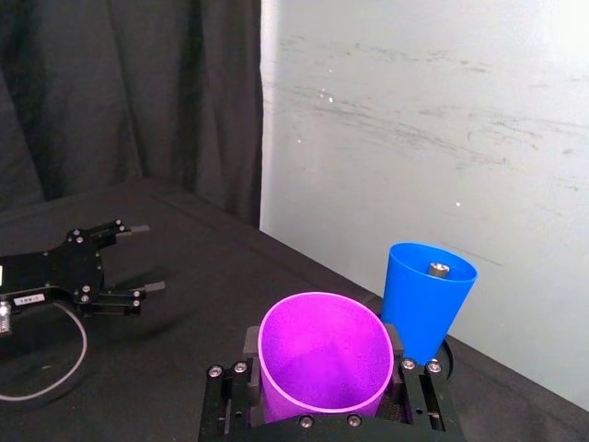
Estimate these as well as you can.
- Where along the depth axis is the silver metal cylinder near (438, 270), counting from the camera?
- Somewhere near 28.0 centimeters.
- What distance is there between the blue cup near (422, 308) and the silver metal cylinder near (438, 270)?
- About 4.5 centimeters.
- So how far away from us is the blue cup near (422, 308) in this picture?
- Depth: 24.8 centimeters.
